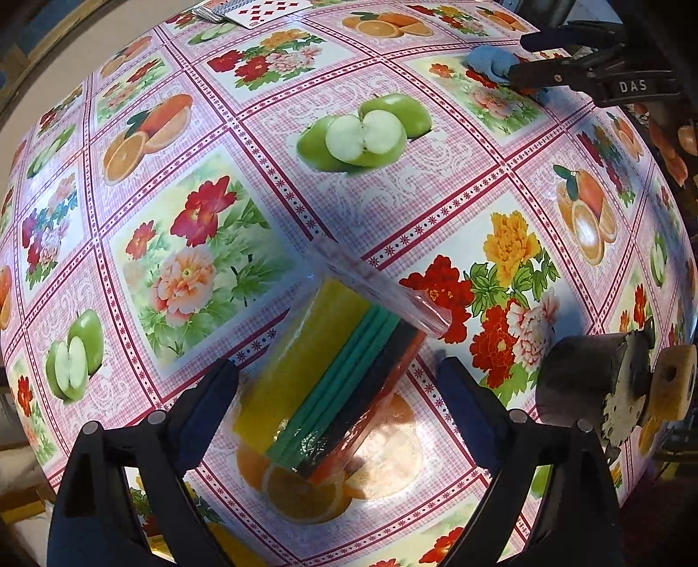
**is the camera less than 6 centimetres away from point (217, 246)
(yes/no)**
No

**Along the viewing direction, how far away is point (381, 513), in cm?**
10.1 centimetres

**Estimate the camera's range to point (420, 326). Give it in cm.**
11.0 centimetres

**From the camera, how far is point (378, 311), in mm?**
102 millimetres

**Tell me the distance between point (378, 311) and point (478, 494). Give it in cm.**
12.5 centimetres

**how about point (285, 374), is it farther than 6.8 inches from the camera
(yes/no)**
No

